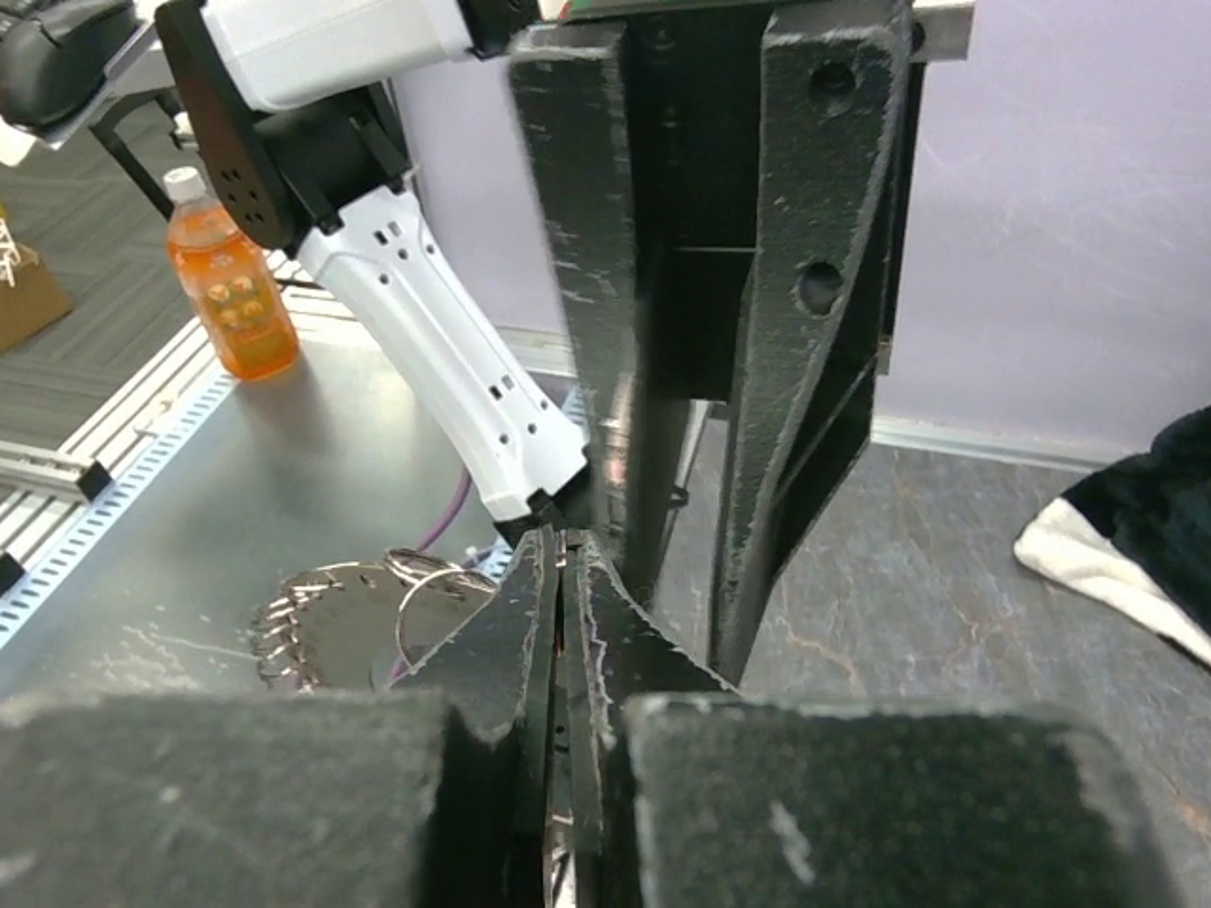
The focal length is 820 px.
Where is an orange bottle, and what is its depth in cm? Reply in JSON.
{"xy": [226, 279], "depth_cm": 73.4}
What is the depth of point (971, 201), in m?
0.607
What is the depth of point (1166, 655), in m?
0.524
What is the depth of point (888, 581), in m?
0.586
